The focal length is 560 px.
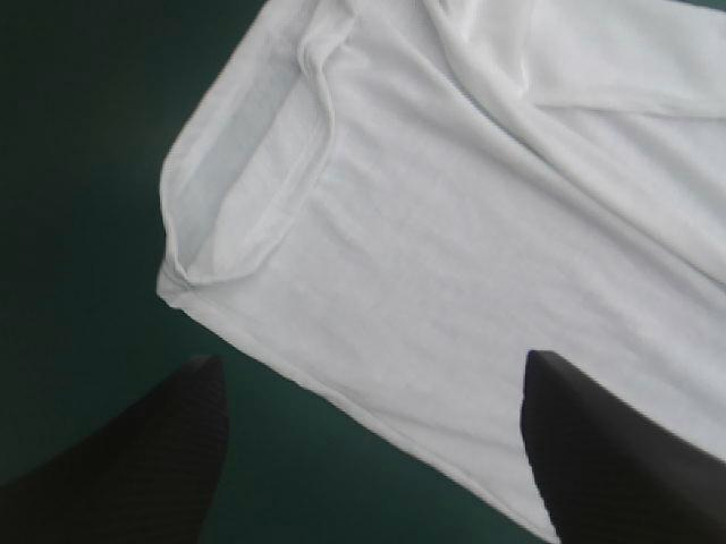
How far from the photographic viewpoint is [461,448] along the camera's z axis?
30.8 cm

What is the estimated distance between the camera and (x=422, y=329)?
1.033 feet

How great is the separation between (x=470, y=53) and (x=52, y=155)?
0.266 meters

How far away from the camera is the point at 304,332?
1.068ft

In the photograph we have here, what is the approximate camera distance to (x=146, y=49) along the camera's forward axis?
1.166 feet

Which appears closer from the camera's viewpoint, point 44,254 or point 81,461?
point 81,461

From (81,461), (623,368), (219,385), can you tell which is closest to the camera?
(81,461)

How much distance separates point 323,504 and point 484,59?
0.874 ft

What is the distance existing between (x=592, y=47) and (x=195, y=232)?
0.821 feet

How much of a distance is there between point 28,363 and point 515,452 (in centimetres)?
29.6

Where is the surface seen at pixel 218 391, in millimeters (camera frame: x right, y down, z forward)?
(-30, 30, 116)

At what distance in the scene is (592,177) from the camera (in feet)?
1.000

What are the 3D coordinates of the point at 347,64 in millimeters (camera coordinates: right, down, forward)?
(-8, -108, 334)

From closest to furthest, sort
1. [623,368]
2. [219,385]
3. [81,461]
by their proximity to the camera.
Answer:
1. [81,461]
2. [219,385]
3. [623,368]

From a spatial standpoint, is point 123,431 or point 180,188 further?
point 180,188

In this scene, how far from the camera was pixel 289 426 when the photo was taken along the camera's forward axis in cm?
32.3

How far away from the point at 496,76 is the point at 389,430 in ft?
0.678

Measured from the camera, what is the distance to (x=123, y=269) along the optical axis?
34.7 centimetres

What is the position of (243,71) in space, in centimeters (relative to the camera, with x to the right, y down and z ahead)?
(-7.2, -10.6, 34.4)

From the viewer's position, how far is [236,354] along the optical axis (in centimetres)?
33.1

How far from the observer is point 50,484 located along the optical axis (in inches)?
2.89

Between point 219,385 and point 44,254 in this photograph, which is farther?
point 44,254

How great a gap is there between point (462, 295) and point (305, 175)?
0.115m
